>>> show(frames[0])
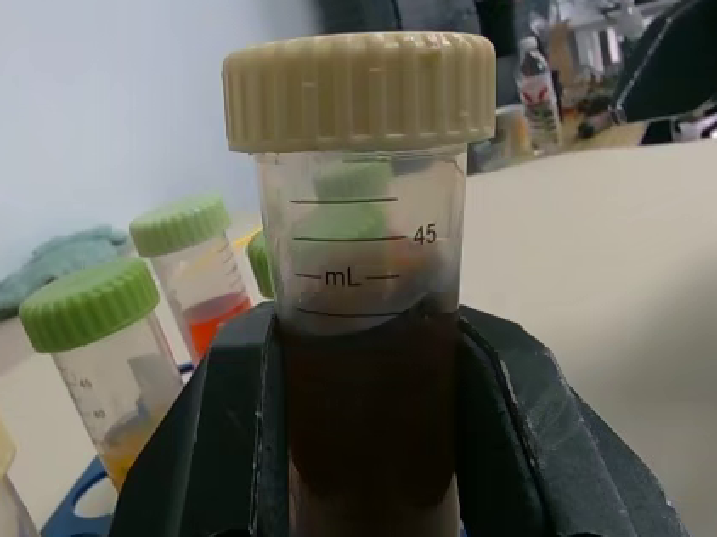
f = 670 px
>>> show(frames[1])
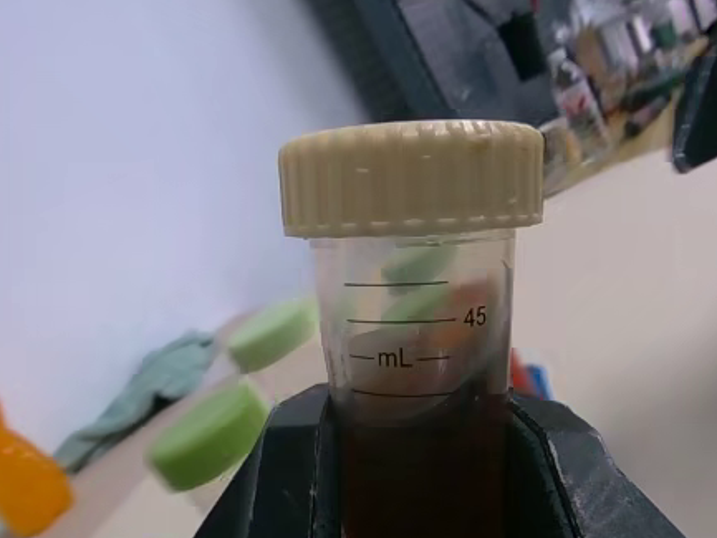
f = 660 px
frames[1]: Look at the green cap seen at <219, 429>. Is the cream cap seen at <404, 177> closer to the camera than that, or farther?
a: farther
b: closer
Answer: b: closer
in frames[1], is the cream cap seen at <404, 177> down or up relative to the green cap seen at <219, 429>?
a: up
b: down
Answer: a: up
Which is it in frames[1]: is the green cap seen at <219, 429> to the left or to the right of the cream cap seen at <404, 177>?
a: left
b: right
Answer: a: left
